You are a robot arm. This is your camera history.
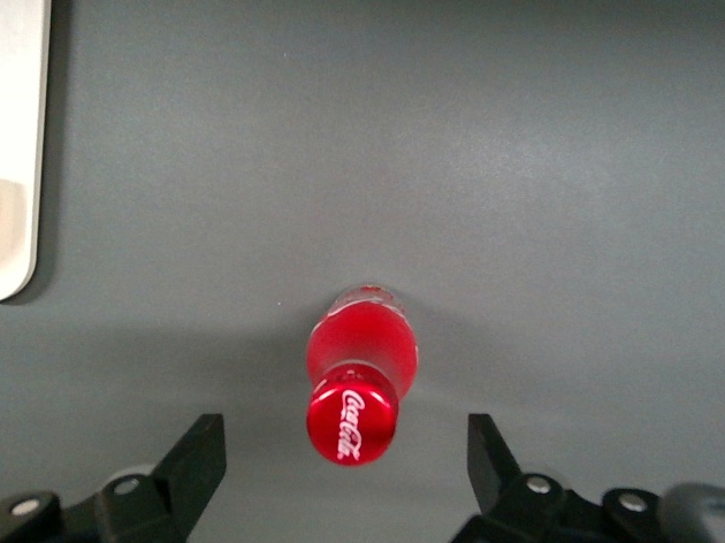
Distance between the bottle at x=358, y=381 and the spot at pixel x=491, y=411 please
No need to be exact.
They're about 204 mm apart.
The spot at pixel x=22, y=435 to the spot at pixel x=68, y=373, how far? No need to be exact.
I'd say 57 mm.
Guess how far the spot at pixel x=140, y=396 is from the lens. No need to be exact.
316 mm from the camera.
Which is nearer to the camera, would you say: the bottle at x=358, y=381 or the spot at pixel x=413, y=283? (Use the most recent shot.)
The bottle at x=358, y=381.
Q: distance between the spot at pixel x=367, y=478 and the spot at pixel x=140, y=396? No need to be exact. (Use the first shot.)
Close to 172 mm.
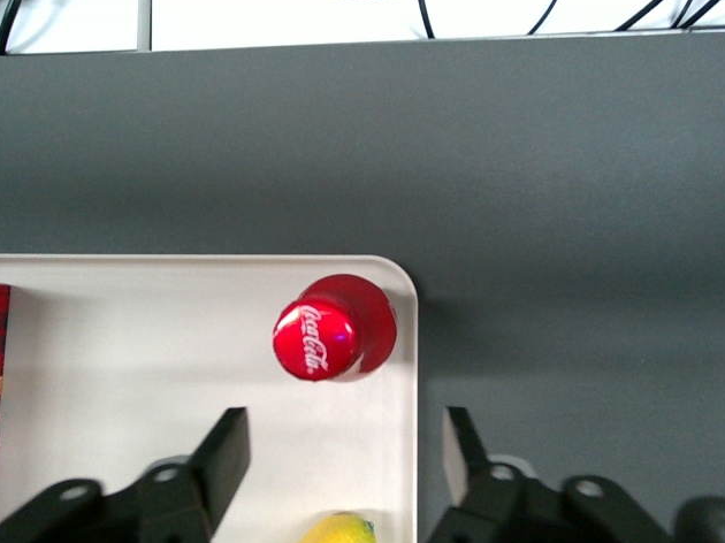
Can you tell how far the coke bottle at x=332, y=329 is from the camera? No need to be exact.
The depth is 149 mm.
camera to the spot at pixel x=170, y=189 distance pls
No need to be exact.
Depth: 336 mm.
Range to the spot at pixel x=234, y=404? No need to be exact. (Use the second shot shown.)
318 mm, roughly.
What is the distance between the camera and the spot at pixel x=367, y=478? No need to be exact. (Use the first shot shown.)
315 mm from the camera.
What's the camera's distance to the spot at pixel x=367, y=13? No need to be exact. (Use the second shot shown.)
The camera is 342 mm from the spot at pixel x=367, y=13.
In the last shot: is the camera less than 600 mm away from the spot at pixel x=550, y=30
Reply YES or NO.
YES
